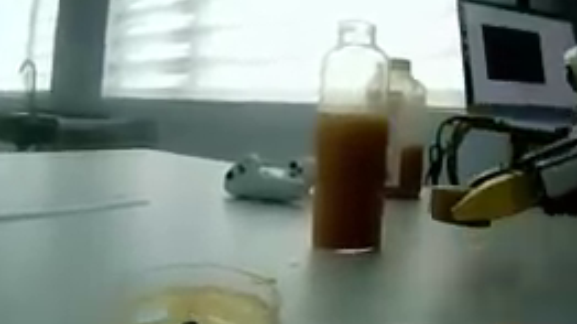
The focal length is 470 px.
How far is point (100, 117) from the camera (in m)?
2.114
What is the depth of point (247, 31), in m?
1.670
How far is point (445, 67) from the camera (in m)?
1.302
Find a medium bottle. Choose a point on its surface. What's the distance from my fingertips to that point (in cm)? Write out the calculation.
Where the fingertips would meet: pixel (317, 313), depth ~ 12.4 cm
Medium bottle: pixel (349, 139), depth ~ 41.4 cm
Forward = object depth - fingertip depth = 41.4 - 12.4 = 29.0 cm
Right of the fingertips ~ 2.2 cm
Down from the fingertips ~ -4.4 cm
Distance = sqrt(forward**2 + right**2 + down**2) = sqrt(29.0**2 + 2.2**2 + (-4.4)**2) = 29.4 cm
